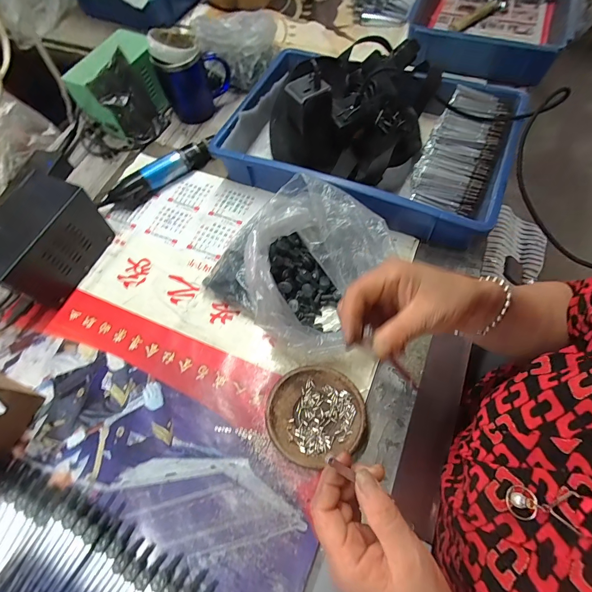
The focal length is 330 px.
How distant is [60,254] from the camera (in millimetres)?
472

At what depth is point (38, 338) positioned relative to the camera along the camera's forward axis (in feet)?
1.56

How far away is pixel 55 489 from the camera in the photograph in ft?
1.28

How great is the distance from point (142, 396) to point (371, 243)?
0.36m

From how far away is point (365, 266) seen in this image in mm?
436

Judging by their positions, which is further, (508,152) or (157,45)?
(157,45)

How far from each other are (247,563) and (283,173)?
0.49 metres

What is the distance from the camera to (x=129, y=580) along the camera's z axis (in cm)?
34.5

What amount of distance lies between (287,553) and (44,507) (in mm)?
275

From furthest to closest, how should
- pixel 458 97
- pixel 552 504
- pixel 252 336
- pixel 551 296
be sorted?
1. pixel 458 97
2. pixel 252 336
3. pixel 551 296
4. pixel 552 504

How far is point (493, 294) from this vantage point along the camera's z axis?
0.966 ft

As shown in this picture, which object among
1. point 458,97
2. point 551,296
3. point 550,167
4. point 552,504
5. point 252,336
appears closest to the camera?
point 552,504

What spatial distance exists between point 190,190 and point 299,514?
510 mm

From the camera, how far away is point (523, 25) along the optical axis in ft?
2.41

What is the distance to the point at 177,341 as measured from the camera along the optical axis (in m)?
0.47

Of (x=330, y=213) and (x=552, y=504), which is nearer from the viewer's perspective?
(x=552, y=504)

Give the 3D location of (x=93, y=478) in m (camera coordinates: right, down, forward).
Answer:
(-0.241, 0.218, 0.397)

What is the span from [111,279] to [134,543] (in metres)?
0.35

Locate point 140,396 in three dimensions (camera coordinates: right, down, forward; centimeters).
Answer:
(-20.2, 13.1, 43.5)

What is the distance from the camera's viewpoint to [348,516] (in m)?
0.25

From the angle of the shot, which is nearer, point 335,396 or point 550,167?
point 335,396

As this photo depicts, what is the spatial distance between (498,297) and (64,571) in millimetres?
521

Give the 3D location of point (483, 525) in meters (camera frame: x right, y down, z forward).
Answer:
(0.140, 0.172, 0.250)
